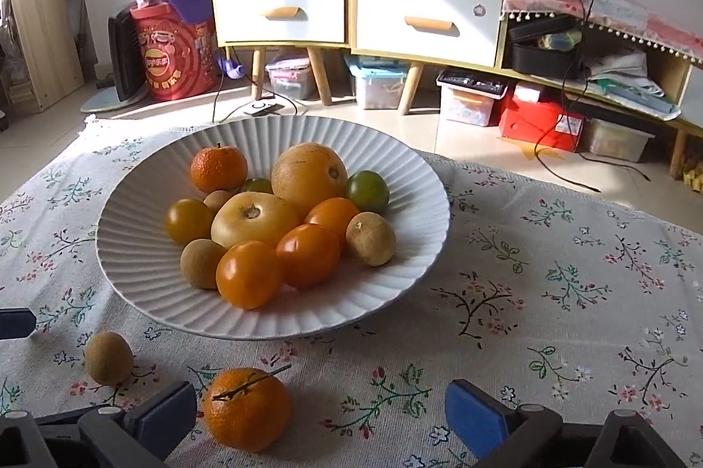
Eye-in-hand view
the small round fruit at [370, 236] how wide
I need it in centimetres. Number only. 2.8
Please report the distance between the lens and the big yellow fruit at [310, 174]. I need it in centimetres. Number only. 23.9
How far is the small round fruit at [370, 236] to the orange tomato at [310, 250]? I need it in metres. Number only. 0.030
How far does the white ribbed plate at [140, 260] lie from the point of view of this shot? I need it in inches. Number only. 8.7
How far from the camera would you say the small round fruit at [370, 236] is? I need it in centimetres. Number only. 20.7
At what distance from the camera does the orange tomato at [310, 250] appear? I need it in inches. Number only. 8.0
